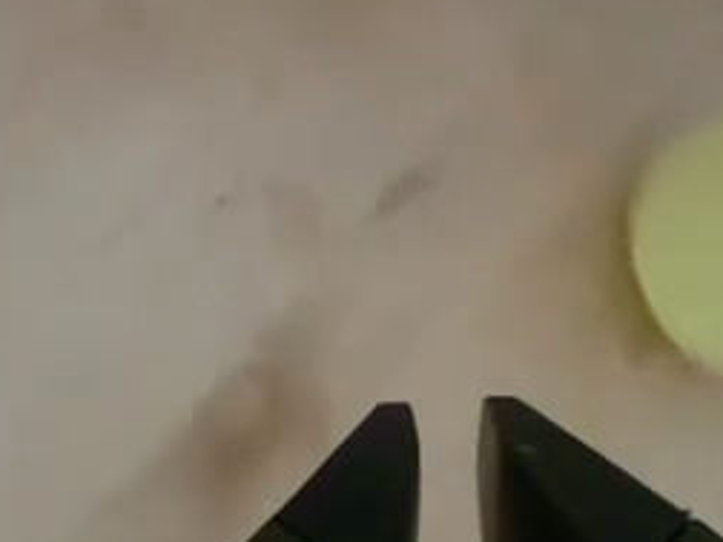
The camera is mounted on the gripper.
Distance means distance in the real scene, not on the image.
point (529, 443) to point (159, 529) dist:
18.1 cm
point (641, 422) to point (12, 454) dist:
18.0 cm
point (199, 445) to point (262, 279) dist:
4.9 cm
